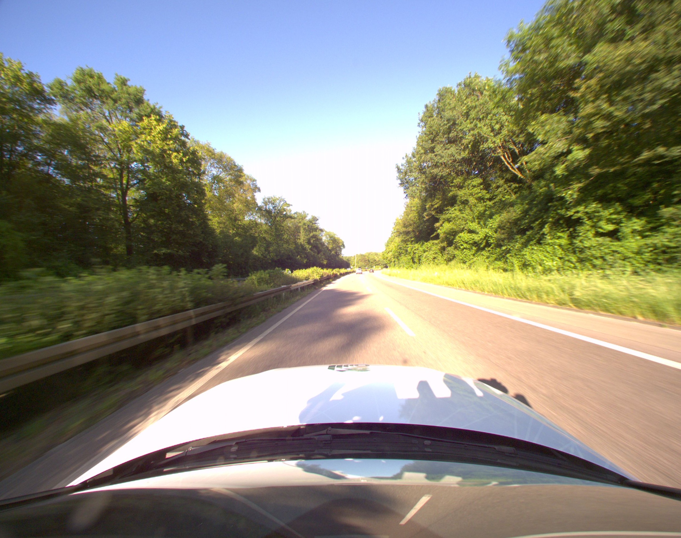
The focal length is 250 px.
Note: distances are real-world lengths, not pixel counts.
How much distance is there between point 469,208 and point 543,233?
12.4 meters

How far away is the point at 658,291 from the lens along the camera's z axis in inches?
274

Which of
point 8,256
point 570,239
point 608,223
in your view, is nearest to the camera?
point 608,223

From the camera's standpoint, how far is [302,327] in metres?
6.77

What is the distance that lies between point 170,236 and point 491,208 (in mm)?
32615

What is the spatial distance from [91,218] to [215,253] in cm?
1191

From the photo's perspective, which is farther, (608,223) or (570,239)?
(570,239)

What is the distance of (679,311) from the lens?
6.43 metres

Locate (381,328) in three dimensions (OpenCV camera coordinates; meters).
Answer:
(0.93, 1.55, 6.54)

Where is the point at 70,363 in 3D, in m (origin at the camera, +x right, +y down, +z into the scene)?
(-3.12, 1.07, 2.90)

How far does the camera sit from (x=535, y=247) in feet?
52.0

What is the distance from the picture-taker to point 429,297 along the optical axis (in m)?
13.3

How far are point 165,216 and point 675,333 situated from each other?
33.5 meters

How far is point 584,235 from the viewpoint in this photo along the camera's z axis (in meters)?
12.7

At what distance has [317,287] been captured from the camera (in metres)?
20.3

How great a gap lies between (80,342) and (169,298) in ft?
5.25

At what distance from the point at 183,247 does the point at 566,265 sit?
3391cm

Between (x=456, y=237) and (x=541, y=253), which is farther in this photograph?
(x=456, y=237)

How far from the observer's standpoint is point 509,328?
250 inches

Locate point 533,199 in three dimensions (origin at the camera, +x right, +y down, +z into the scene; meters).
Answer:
(13.47, -4.78, 18.19)

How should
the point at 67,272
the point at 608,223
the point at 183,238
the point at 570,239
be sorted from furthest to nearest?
the point at 183,238 → the point at 67,272 → the point at 570,239 → the point at 608,223

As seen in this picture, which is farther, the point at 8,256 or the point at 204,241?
the point at 204,241

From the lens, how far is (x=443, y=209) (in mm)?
32137
